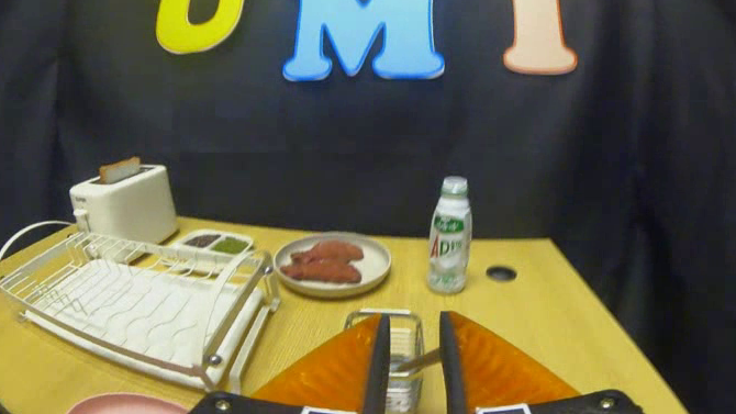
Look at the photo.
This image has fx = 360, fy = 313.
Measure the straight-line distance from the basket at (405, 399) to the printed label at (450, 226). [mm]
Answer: 293 millimetres
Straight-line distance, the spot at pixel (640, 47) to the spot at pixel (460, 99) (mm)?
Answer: 468 millimetres
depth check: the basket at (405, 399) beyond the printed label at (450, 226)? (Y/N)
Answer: N
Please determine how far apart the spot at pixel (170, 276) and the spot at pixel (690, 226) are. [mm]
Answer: 997 millimetres
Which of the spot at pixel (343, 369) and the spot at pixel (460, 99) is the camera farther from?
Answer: The spot at pixel (460, 99)
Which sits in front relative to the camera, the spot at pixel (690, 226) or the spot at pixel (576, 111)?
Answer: The spot at pixel (690, 226)
